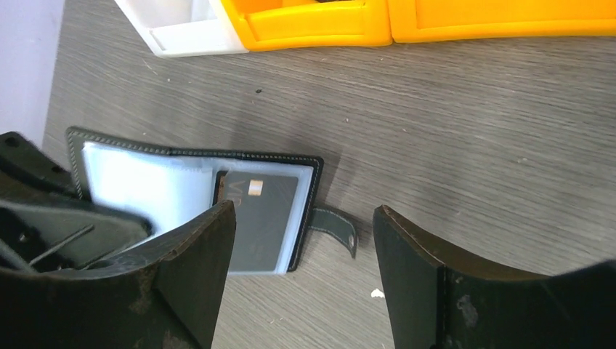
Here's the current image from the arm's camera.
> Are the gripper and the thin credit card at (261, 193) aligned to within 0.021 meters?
no
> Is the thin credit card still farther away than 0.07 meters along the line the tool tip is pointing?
no
